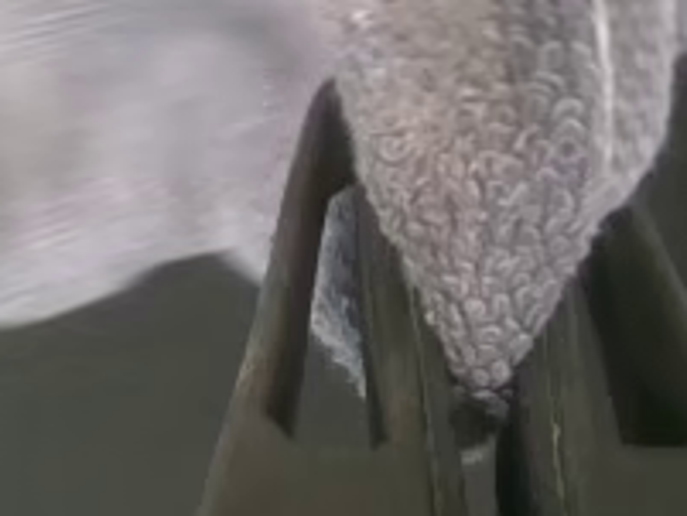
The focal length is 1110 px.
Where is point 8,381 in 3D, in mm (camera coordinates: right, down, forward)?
(-66, 24, 225)

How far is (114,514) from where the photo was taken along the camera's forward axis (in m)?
0.24

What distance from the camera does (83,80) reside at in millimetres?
207

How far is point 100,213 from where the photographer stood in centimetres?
21.6

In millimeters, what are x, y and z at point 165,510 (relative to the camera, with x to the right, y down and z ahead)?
(-37, 52, 238)

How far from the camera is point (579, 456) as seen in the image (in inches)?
3.50

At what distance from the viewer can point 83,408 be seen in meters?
0.23

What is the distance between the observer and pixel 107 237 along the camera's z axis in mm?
218

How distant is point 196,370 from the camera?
0.749ft

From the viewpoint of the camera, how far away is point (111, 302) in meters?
0.22

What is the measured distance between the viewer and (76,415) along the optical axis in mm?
229
